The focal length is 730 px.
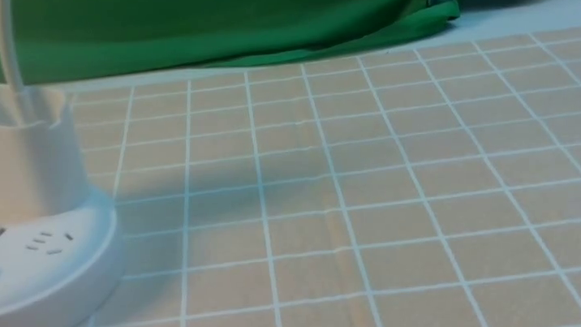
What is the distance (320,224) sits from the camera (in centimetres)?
41.6

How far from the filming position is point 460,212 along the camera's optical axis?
0.414 m

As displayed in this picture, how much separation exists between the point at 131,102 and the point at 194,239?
20.2 cm

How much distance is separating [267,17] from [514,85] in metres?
0.214

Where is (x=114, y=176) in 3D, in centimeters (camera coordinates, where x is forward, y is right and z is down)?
(48.3, -11.6, 0.9)

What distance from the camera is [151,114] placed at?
55.6 cm

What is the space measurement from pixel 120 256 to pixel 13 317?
0.216 feet

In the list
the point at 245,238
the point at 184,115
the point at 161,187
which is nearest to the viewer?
the point at 245,238

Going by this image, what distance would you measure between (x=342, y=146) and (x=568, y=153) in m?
0.139

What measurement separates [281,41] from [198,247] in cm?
26.9

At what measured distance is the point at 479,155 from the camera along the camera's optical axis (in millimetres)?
465

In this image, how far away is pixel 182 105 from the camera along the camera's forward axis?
565 mm

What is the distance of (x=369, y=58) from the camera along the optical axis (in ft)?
1.999

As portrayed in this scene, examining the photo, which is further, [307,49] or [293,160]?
[307,49]

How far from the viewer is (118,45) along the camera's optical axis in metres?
0.624

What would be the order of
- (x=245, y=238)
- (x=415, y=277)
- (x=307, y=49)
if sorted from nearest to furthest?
(x=415, y=277) < (x=245, y=238) < (x=307, y=49)

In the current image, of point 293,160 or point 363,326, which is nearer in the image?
point 363,326

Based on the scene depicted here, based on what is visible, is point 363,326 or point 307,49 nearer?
point 363,326

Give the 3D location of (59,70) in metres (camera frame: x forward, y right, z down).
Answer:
(0.612, -0.191, -0.077)

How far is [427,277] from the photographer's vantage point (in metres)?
0.369

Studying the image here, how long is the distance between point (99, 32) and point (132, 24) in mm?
28

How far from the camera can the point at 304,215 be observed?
424mm

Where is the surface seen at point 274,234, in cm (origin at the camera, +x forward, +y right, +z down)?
(41.2, -0.9, 4.0)
